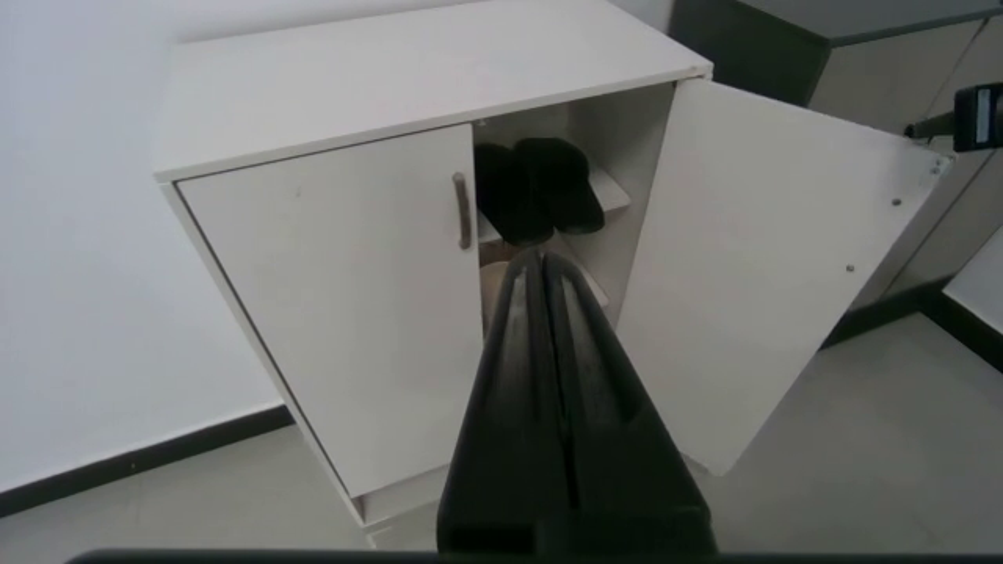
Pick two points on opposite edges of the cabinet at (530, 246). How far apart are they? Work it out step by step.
Real size ≈ 64.7 cm
Endpoints: (222, 295), (934, 183)
Size in pixels = sqrt((934 - 222)^2 + (295 - 183)^2) = 721 px
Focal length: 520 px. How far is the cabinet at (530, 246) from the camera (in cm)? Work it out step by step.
Depth = focal length * real size / size in pixels = 520 * 64.7 / 721 = 46.7 cm
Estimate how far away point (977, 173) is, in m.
0.974
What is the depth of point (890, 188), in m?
0.483
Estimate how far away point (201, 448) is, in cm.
102.6
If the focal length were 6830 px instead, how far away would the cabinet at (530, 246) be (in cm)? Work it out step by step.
Depth = focal length * real size / size in pixels = 6830 * 64.7 / 721 = 612.9 cm
